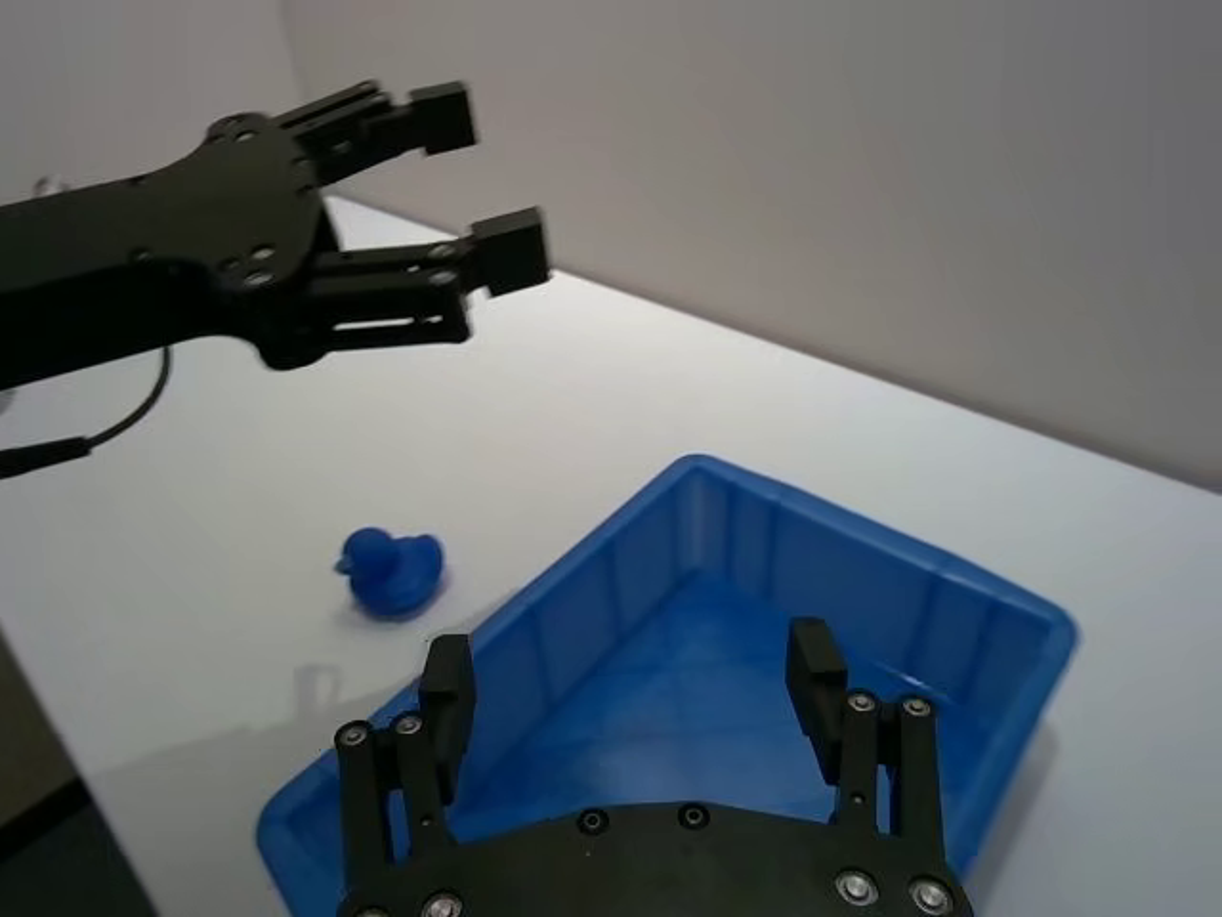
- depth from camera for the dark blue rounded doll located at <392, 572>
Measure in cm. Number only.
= 38.2
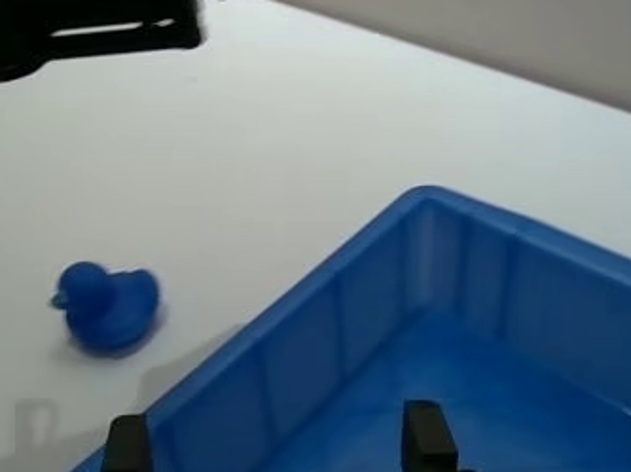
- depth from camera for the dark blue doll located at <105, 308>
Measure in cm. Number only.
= 37.0
